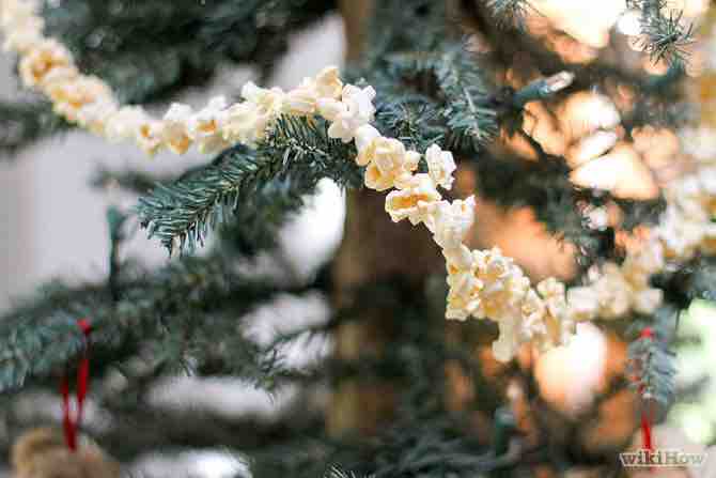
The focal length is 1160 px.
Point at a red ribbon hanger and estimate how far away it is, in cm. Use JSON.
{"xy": [79, 391], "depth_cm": 61.6}
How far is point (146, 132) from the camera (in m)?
0.559
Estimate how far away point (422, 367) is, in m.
0.690
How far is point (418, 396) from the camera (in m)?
0.684
